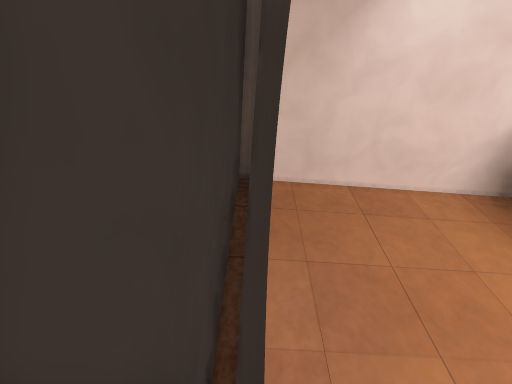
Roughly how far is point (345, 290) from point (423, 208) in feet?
4.270

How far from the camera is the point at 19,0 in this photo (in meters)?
0.108

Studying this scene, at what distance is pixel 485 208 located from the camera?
2384 mm

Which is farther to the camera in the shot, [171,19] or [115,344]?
[171,19]

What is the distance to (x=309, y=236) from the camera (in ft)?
6.201

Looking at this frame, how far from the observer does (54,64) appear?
0.129 metres

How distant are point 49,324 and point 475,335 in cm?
184.2

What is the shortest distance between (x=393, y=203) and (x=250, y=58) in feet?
5.599

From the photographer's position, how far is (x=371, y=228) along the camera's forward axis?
2019 millimetres

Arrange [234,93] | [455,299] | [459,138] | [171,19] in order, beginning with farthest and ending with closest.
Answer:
[459,138], [455,299], [234,93], [171,19]

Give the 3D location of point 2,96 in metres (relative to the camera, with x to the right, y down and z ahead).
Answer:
(-0.099, -0.037, 0.103)

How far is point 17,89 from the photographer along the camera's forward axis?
0.360 ft

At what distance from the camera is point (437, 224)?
6.973 feet

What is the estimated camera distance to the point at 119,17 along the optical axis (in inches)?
7.28

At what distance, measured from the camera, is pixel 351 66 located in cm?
198.6

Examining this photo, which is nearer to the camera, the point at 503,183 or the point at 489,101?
the point at 489,101

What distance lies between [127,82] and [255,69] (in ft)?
6.539

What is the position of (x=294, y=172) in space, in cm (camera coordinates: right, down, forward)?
(36.0, -18.2, 247.7)

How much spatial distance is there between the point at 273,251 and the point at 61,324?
64.53 inches

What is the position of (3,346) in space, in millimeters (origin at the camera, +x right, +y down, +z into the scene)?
(-106, 65, 111)

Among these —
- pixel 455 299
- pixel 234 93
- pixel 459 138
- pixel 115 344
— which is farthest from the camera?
pixel 459 138

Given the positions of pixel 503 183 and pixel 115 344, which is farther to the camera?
pixel 503 183

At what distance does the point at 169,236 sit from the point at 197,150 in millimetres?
194
